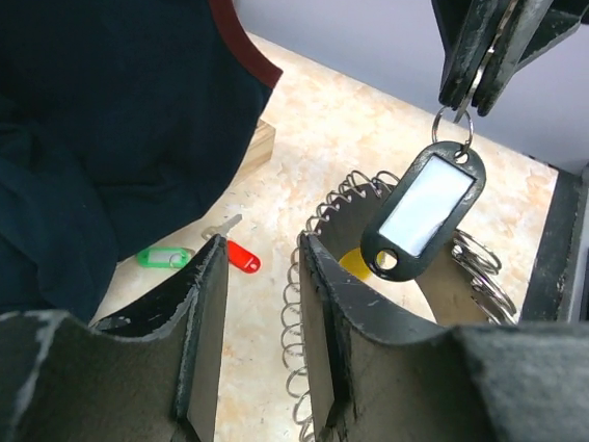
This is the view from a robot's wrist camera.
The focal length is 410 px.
Is it false that the silver key @ column 234, row 221 is closer to the camera than the black tag @ column 439, row 187? -> yes
After turning this image a quarter turn clockwise, is the red tag @ column 241, row 257 above or below the black tag @ column 439, row 187? -> above
To increase the gap between the red tag @ column 241, row 257 and the black tag @ column 439, row 187 by moving only the red tag @ column 241, row 257, do I sweep it right or left in the image? -> left
